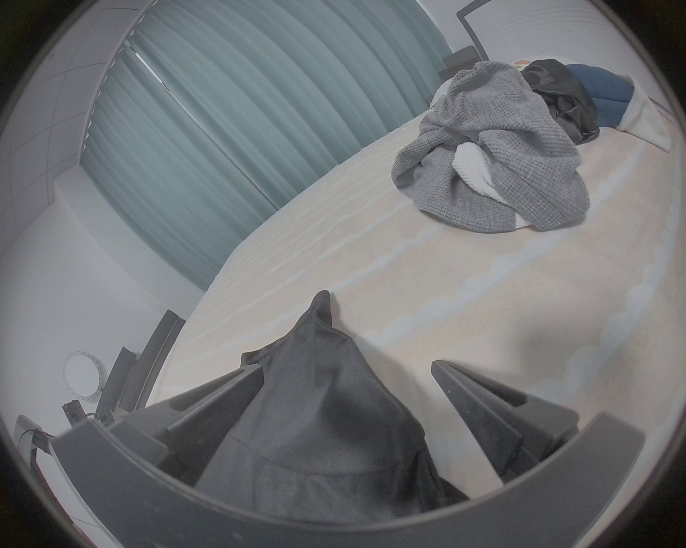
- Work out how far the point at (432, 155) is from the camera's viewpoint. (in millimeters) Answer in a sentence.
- It's 183 millimetres away.
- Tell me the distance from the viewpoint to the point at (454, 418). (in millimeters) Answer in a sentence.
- That's 69 millimetres.
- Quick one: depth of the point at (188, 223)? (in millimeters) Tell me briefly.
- Looks like 1451 millimetres.
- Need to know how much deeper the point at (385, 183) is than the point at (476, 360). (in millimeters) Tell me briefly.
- Something like 236 millimetres.
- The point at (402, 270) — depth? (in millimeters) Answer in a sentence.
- That's 157 millimetres.
